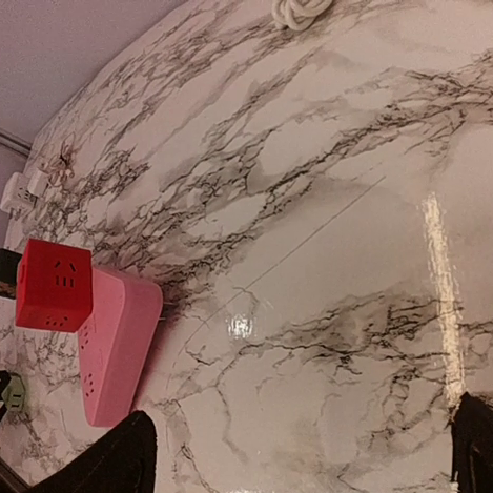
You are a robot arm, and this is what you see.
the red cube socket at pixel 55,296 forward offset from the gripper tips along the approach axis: 5 inches
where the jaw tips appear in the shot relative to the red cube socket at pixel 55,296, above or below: below
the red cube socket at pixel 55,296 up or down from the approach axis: down
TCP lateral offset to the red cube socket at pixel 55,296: left 7 inches
